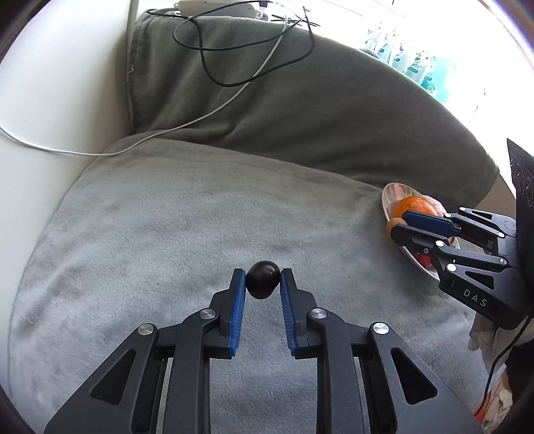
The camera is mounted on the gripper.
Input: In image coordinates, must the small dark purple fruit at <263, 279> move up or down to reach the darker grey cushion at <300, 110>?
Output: Up.
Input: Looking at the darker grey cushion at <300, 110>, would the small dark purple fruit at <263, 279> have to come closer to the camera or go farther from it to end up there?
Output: Farther.
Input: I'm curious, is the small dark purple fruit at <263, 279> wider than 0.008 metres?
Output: Yes.
